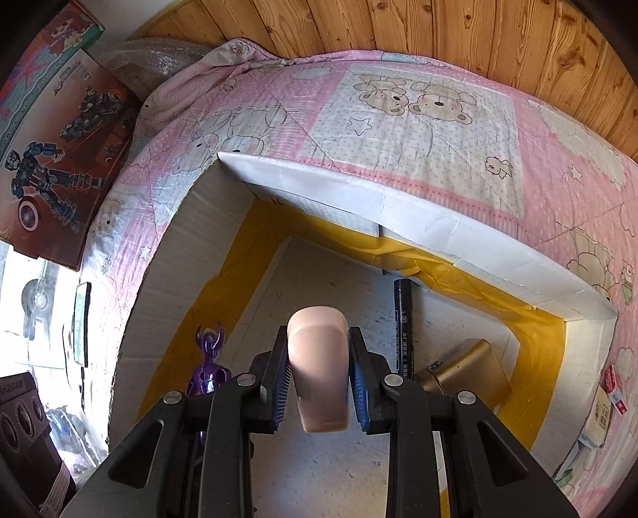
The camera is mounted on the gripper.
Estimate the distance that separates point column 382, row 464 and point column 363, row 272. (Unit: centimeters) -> They're about 17.2 centimeters apart.
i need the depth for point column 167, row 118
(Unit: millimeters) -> 362 millimeters, roughly.
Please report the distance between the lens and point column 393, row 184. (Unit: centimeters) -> 22.1 centimeters, roughly.
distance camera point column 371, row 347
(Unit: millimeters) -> Point column 371, row 347 sits about 186 millimeters away.
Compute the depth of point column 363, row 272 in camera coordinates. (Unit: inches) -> I'd say 8.1 inches.
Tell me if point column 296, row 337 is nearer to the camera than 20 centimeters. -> Yes
